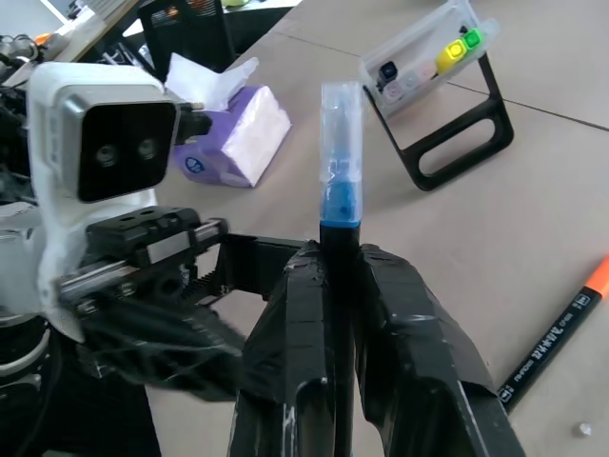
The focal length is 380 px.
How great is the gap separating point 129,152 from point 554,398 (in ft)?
0.70

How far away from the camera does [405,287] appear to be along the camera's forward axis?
0.07 meters

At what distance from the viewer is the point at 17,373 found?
0.27 meters

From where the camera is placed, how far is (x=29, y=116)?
13.5 centimetres

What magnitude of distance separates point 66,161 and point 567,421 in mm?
232

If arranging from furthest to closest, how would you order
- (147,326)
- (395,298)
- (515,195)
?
(515,195), (147,326), (395,298)

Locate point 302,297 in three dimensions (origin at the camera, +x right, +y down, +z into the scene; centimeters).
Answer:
(0.0, 1.3, 6.8)

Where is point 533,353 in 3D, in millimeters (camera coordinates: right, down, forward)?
(116, 63, 185)

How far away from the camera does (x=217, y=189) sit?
423mm

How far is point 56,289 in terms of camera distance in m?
0.14

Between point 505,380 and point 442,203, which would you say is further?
point 442,203

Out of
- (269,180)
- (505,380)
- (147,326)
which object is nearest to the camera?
(147,326)

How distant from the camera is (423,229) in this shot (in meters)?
0.26

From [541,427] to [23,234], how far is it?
0.842 ft

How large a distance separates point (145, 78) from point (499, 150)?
0.23 m

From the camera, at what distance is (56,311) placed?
14.1cm

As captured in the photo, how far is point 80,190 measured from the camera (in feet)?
0.43

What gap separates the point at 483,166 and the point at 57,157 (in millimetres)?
254

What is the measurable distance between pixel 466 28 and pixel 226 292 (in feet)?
0.67

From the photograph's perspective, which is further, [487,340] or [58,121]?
[487,340]

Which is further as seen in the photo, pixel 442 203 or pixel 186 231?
pixel 442 203

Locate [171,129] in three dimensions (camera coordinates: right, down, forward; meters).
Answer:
(-0.051, -0.039, 0.147)

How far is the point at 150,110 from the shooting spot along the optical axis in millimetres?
137
